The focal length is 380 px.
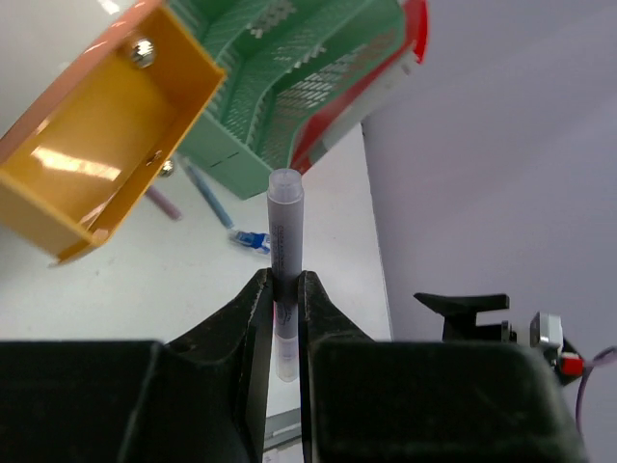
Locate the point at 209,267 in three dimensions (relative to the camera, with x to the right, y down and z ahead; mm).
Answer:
(-126, 44, 520)

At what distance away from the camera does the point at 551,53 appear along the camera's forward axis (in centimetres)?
81.1

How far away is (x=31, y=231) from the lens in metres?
0.25

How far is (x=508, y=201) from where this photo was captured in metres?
0.83

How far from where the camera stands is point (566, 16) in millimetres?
783

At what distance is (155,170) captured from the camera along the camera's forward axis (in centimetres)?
30.6

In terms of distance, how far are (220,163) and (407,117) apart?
0.66 meters

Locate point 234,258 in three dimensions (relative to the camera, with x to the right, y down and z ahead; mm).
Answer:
(-98, 35, 558)

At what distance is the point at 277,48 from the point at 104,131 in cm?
35.2

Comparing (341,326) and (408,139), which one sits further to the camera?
(408,139)

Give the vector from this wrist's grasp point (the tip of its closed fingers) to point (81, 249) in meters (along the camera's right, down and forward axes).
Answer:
(-0.140, -0.007, 0.099)

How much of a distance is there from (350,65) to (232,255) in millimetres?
338

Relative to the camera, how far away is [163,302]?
0.46m

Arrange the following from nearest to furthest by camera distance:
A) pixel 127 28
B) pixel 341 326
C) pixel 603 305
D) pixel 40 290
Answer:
pixel 341 326 → pixel 127 28 → pixel 40 290 → pixel 603 305

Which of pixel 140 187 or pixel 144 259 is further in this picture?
pixel 144 259

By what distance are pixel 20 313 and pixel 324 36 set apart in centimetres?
48.3

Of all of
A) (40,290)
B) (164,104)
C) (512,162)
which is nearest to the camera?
(40,290)

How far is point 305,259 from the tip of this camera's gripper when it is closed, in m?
0.54

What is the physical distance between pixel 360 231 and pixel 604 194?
18.99 inches

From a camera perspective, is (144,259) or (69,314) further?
(144,259)

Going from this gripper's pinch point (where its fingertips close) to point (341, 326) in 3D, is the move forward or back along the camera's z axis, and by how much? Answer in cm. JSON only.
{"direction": "back", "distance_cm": 6.1}

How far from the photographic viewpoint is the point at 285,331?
0.532ft

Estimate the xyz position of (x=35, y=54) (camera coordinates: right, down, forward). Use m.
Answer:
(-0.286, -0.194, 0.403)

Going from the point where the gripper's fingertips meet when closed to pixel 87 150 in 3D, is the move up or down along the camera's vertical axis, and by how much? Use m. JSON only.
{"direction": "up", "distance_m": 0.089}

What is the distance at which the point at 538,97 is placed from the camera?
0.82 m

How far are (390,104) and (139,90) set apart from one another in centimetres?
81.3

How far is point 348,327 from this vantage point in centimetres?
8.9
